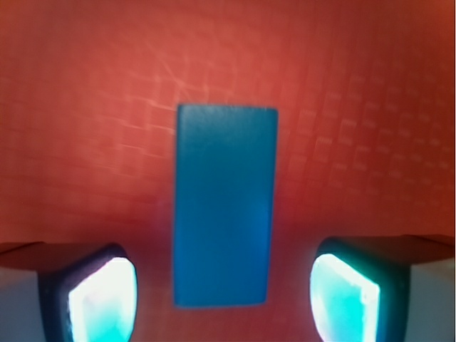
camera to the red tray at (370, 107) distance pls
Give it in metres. 0.085
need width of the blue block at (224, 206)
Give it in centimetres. 2.8
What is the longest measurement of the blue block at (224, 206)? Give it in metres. 0.059
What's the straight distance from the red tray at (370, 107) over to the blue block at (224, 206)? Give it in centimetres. 6.8
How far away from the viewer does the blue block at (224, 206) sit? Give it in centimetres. 6.7
